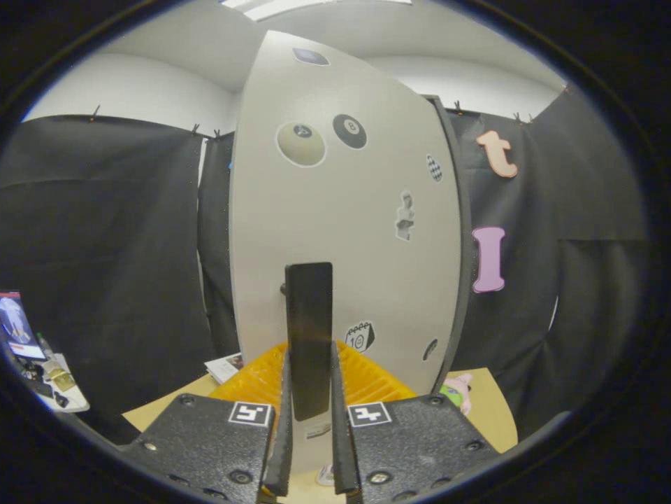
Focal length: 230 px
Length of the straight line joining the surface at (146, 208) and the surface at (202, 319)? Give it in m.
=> 0.716 meters
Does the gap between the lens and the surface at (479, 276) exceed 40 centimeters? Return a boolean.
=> true
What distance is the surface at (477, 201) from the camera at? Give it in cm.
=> 82.5 centimeters
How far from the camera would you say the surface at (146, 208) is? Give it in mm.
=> 729 millimeters
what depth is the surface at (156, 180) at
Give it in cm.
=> 75.8 centimeters
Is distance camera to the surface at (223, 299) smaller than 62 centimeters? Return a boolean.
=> false
